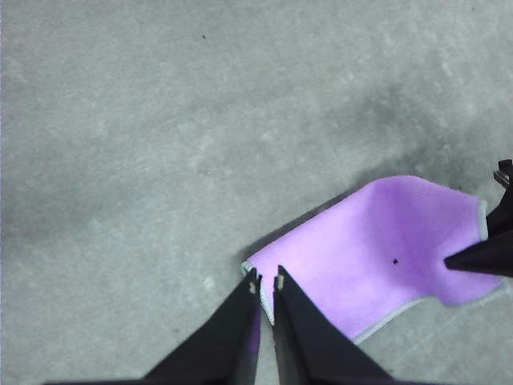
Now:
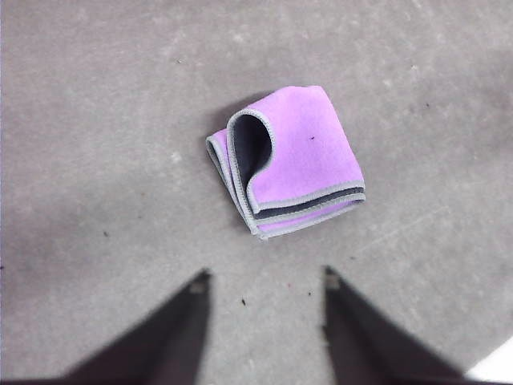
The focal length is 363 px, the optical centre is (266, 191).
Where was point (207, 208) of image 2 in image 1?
hidden
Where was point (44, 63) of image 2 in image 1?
[65, 193]
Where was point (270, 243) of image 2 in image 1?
hidden
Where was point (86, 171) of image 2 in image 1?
[118, 312]
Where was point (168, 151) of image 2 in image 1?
[201, 277]
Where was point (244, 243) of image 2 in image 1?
hidden
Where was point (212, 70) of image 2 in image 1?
[242, 177]
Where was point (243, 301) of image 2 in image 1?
out of view
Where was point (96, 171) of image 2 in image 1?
[128, 311]
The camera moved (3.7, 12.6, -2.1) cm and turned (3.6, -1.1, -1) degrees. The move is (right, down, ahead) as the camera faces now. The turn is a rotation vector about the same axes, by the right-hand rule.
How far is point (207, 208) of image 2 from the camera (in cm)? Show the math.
Match in image 1: hidden, so can't triangulate
Depth by eye ≈ 32.0 cm
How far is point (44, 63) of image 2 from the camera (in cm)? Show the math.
Match in image 1: (65, 193)
Lens distortion: small
With the camera's turn undone = (65, 193) rotated by (-3.6, 1.1, 1) degrees = (73, 212)
Disparity in y = 212 - 63 = 149 px
Pixels from centre = 212 - 191 = 21 px
Depth = (focal length * move down - pixels from centre * move ahead) / disparity = (363 * 12.6 - 21 * (-2.1)) / 149 = (4573.8 - (-44.1)) / 149 = 4617.9 / 149 = 31.0 cm
